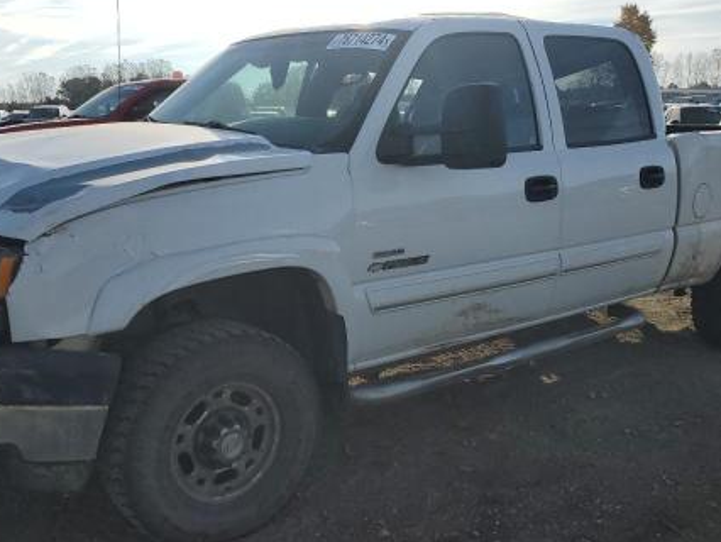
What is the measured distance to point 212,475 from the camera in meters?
3.01

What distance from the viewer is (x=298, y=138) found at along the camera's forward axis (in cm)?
346

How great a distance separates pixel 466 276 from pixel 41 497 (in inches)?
81.9

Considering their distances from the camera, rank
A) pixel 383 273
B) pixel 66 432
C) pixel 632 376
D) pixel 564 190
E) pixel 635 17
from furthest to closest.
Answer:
pixel 635 17
pixel 632 376
pixel 564 190
pixel 383 273
pixel 66 432

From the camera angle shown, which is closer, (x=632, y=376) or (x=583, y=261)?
(x=583, y=261)

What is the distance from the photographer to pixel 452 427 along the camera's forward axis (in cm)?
427

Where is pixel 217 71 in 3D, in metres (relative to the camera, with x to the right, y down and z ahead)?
(-0.75, -1.04, 4.34)

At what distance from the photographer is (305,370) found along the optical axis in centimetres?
322

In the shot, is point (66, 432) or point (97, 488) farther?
point (97, 488)

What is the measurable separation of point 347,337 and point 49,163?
1.33 m

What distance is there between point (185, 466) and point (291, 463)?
1.48ft

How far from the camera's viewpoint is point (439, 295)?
3.68m

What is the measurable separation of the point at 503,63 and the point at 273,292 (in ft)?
5.44

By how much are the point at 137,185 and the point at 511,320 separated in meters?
2.14

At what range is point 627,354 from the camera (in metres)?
5.54

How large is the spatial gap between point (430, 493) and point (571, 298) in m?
1.42

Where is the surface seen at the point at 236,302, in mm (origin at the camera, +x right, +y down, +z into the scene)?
(-511, 129, 3364)

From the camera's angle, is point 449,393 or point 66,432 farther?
point 449,393

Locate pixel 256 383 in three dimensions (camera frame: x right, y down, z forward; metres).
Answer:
(-0.39, 0.42, 3.05)

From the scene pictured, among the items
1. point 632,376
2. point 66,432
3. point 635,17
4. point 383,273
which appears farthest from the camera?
point 635,17

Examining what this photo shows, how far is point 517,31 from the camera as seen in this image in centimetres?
413

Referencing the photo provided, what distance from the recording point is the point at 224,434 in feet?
9.82

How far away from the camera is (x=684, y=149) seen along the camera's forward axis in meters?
4.82
